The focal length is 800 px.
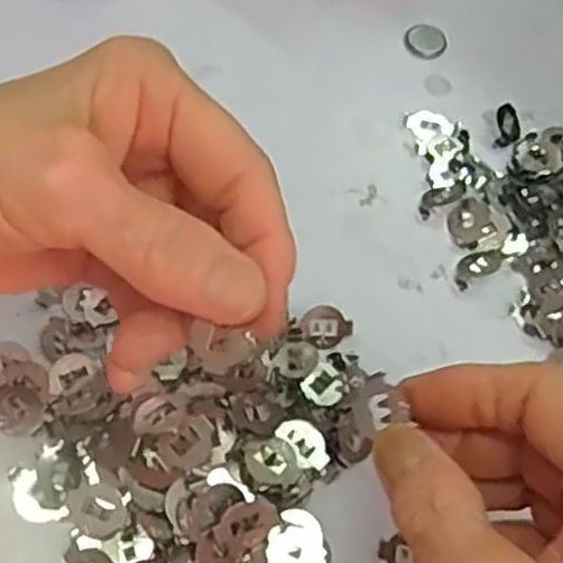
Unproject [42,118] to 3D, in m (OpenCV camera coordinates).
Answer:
(-0.057, -0.039, 0.188)

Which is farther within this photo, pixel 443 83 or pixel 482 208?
pixel 443 83

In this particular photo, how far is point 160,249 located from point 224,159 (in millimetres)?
33

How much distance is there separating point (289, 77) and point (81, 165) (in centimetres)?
20.4

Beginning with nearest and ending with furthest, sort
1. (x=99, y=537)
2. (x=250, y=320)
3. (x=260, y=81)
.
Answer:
(x=250, y=320) < (x=99, y=537) < (x=260, y=81)

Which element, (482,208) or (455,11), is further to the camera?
(455,11)

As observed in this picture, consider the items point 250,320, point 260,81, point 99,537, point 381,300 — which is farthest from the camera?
point 260,81

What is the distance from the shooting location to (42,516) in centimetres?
25.6

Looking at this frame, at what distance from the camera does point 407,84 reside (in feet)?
1.199

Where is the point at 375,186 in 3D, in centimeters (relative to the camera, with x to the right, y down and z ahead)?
(3.9, -3.9, 33.6)

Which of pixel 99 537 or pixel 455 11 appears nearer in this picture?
pixel 99 537

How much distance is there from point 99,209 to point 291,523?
0.131 metres

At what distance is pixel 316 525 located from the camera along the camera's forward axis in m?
0.261

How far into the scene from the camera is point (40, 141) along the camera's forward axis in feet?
0.598

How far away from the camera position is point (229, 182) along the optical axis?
0.679ft

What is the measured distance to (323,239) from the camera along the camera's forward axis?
321 mm

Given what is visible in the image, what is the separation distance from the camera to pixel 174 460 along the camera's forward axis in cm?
24.7

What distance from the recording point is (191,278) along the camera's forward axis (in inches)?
7.58

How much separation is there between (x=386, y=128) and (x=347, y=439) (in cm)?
14.1

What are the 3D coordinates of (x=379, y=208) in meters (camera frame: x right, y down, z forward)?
(0.040, -0.030, 0.332)

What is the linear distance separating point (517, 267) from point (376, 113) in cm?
9.1

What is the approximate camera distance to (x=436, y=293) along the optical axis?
316 millimetres

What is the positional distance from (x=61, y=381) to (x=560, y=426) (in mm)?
161
